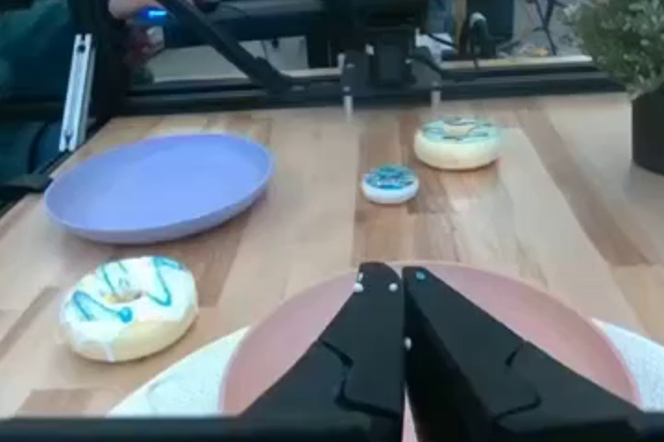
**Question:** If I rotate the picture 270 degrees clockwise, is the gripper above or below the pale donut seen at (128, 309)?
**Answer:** Above.

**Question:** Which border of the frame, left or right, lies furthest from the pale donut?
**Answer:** Right.

